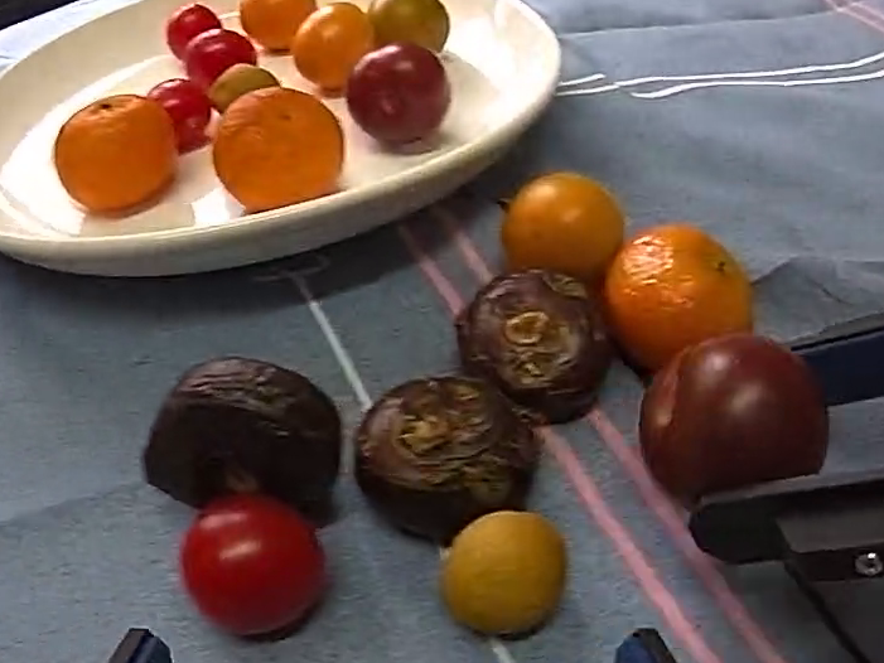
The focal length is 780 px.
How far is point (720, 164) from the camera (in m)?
0.267
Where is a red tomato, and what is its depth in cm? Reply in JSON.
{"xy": [250, 561], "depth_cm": 15.3}
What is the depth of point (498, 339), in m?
0.194
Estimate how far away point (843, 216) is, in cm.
24.4
